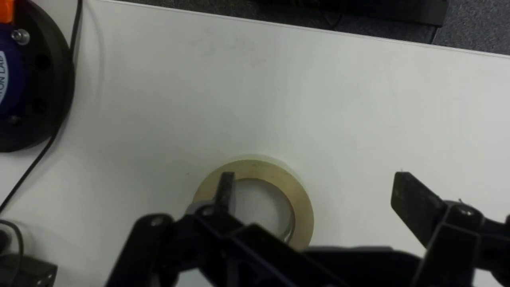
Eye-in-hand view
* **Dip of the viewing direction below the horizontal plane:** 80°
